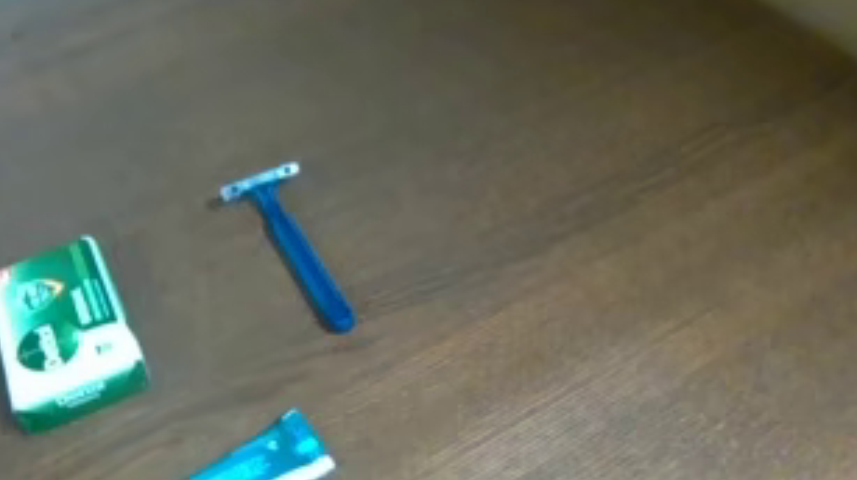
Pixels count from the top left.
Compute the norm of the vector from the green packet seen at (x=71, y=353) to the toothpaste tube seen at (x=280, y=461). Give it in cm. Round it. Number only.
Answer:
11
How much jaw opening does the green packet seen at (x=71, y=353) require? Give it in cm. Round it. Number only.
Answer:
5
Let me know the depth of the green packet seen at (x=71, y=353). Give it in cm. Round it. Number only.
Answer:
40
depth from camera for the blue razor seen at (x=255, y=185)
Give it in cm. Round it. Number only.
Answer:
50
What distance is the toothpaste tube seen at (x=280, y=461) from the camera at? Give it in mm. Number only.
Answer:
384
